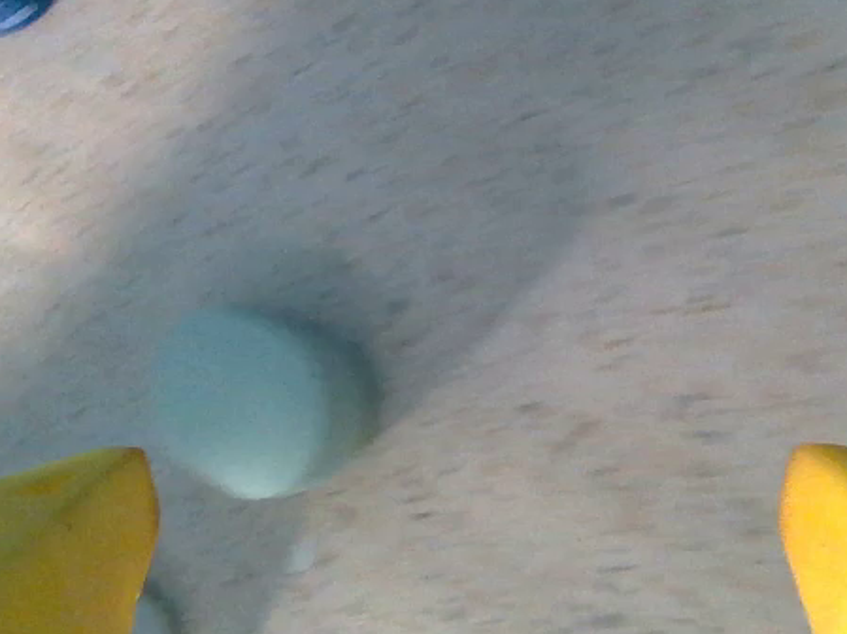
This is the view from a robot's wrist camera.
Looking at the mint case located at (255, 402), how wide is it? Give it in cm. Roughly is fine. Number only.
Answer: 6
